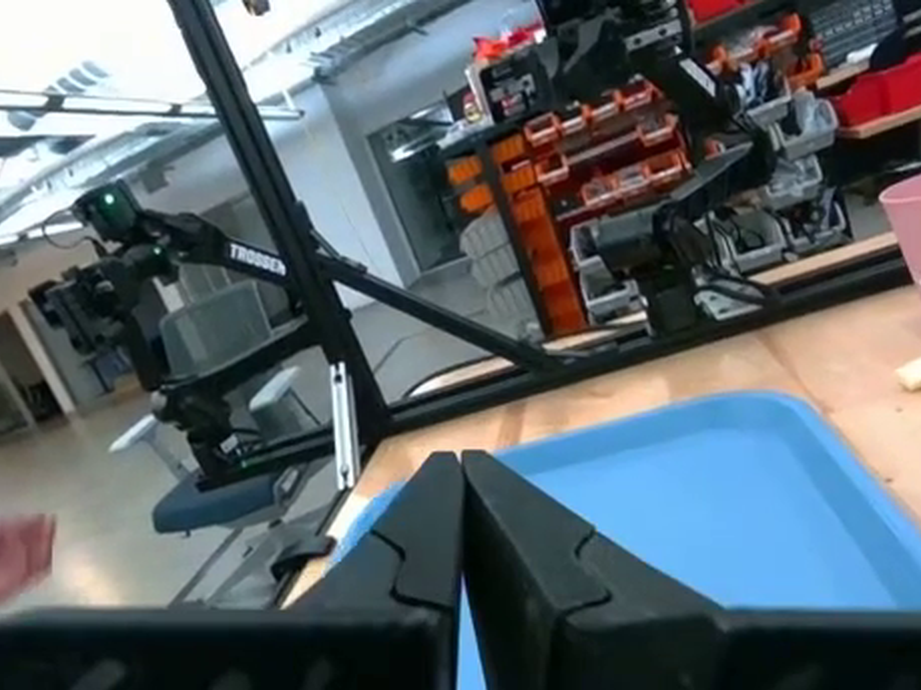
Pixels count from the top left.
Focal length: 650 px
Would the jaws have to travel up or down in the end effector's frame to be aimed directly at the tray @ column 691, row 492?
down
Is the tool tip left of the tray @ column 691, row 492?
yes
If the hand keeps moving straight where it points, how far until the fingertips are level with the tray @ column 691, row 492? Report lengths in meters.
0.277m
